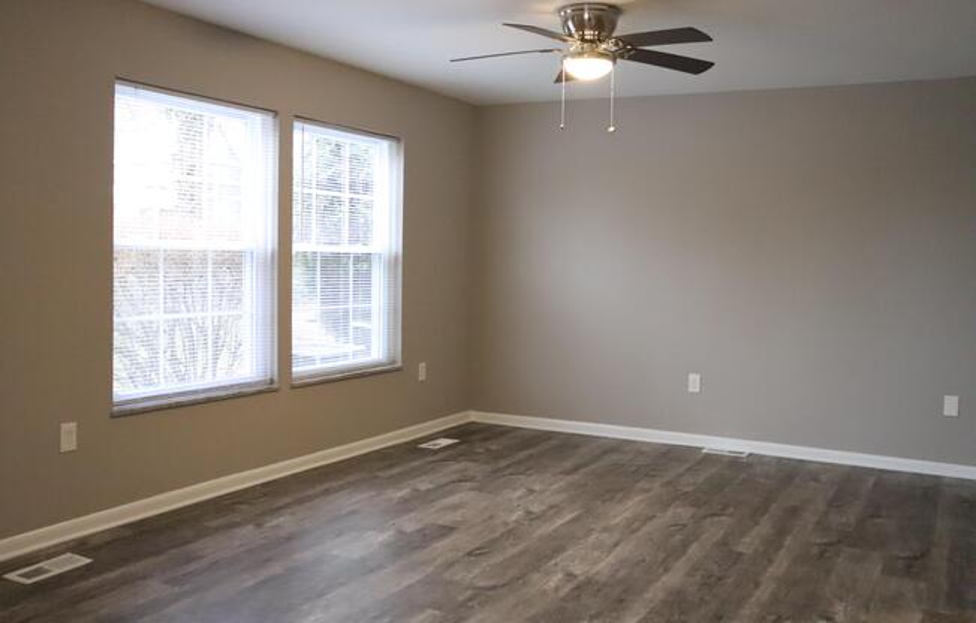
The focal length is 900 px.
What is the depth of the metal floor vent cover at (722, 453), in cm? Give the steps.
Opposite edges: (701, 450), (748, 456)
Actual size ≈ 30.8 cm
Size in pixels = √((748 − 701)² + (456 − 450)²) = 47 px
Depth = focal length × actual size ÷ size in pixels = 900 × 30.8 ÷ 47 = 589.8 cm
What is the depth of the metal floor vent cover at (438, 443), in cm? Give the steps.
Opposite edges: (420, 448), (457, 439)
Actual size ≈ 24.9 cm
Size in pixels = √((457 − 420)² + (448 − 439)²) = 38 px
Depth = focal length × actual size ÷ size in pixels = 900 × 24.9 ÷ 38 = 589.7 cm
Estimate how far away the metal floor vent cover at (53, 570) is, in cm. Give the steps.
Opposite edges: (11, 581), (84, 556)
Actual size ≈ 29.5 cm
Size in pixels = √((84 − 11)² + (581 − 556)²) = 77 px
Depth = focal length × actual size ÷ size in pixels = 900 × 29.5 ÷ 77 = 344.8 cm
